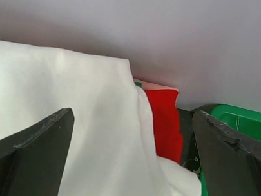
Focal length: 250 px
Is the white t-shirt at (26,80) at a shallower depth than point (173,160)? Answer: yes
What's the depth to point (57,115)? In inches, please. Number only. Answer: 5.2
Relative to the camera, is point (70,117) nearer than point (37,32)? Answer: yes
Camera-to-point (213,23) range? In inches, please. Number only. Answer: 6.8
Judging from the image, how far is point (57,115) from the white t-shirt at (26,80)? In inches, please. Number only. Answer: 2.6
